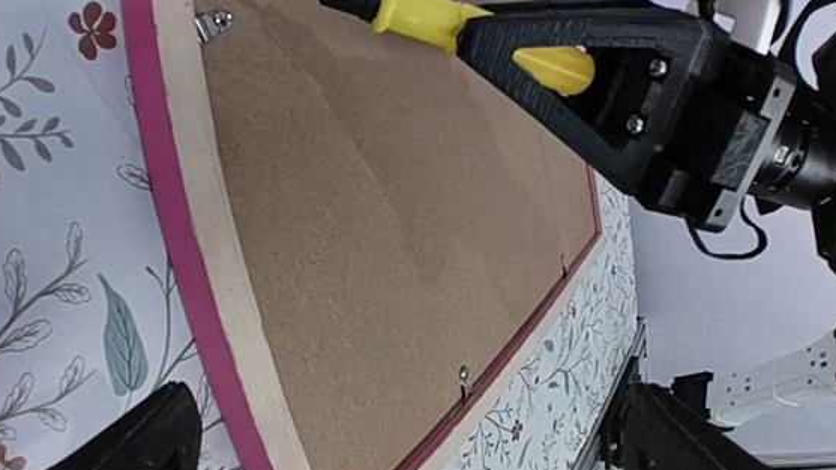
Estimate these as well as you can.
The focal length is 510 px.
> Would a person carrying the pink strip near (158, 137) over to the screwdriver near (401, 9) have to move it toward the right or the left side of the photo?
right
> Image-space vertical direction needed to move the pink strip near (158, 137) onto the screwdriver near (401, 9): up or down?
up
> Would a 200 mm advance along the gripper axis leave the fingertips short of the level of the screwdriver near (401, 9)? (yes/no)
no
